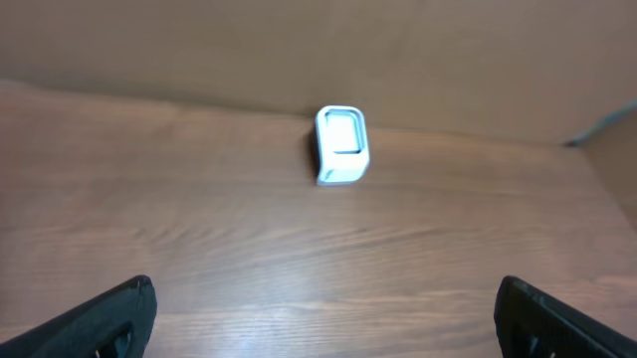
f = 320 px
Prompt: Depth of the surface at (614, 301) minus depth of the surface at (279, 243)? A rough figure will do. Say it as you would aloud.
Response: Fifteen centimetres

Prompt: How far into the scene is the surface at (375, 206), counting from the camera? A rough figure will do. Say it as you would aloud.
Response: Sixty-two centimetres

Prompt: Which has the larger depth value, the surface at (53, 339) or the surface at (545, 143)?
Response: The surface at (545, 143)

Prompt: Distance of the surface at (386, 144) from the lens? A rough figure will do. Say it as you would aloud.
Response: Seventy-one centimetres

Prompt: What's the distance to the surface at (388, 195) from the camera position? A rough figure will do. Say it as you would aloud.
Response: Sixty-four centimetres

